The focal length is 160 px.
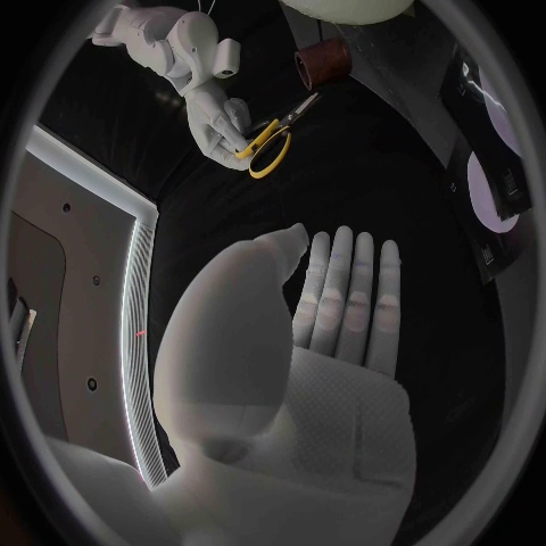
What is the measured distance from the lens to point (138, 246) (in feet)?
3.245

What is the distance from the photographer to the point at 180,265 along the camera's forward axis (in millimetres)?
839

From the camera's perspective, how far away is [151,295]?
3.159 feet

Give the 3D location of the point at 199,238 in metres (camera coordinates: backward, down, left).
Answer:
(-0.797, -0.160, 0.417)

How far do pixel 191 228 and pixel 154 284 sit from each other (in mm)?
515

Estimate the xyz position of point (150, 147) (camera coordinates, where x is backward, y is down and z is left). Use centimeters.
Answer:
(-81.3, -78.9, 96.1)

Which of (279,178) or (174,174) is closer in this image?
(279,178)

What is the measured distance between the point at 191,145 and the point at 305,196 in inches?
39.78

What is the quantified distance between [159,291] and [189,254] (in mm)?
376

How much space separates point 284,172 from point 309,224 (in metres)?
0.252

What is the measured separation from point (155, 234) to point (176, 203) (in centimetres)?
35.2

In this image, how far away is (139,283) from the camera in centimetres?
94.3

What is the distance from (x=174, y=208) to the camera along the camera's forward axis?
3.406ft

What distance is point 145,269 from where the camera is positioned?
100.9 centimetres

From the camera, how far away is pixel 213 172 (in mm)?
882

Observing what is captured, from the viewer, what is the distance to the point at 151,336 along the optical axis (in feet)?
2.854

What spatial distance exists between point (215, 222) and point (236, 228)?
0.160 metres

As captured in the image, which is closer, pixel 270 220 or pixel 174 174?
pixel 270 220

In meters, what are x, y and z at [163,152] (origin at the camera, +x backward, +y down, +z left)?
(-0.892, -0.769, 0.881)

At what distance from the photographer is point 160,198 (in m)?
1.197
